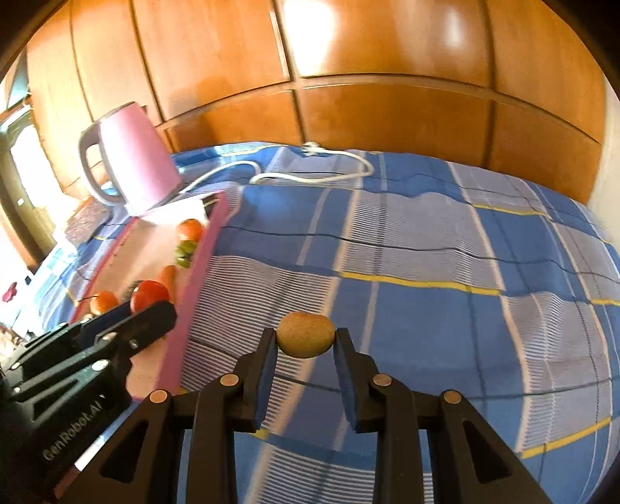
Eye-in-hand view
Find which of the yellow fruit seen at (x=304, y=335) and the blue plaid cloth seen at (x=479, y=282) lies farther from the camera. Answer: the blue plaid cloth
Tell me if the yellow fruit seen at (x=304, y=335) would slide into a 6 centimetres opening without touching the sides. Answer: yes
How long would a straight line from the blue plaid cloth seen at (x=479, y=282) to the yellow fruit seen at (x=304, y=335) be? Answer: 18.2 centimetres
